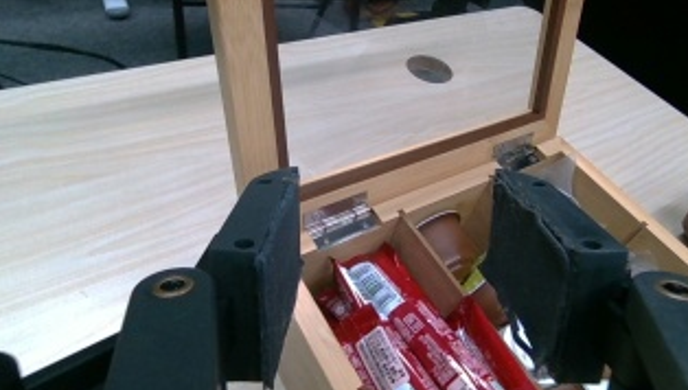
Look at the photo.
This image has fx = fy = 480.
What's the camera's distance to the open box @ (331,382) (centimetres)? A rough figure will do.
The open box @ (331,382) sits about 19 cm away.

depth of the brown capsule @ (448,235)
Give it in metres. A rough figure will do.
Its depth is about 0.28 m.

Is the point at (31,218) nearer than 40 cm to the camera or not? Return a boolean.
true

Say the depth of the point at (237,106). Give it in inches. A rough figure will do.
Estimated at 8 in.

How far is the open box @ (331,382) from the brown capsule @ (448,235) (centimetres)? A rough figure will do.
It comes to 12 cm.

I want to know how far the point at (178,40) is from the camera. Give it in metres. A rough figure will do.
Approximately 1.11 m.

